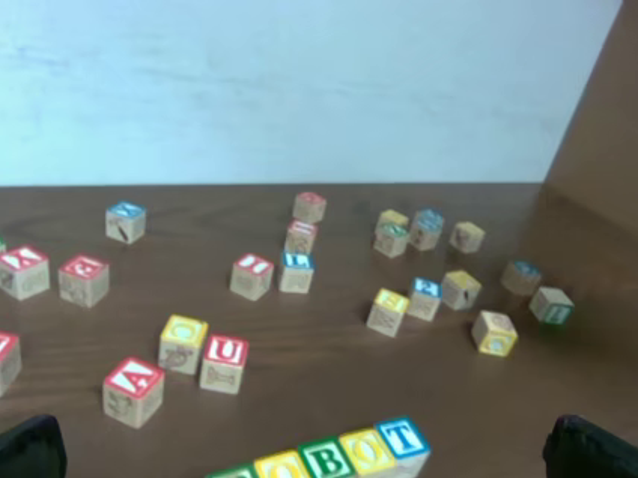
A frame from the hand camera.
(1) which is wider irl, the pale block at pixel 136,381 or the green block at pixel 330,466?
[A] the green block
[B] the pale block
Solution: [B]
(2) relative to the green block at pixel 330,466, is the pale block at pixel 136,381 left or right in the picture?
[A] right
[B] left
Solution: [B]
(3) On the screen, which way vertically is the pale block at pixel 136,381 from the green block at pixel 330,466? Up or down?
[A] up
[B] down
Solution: [A]
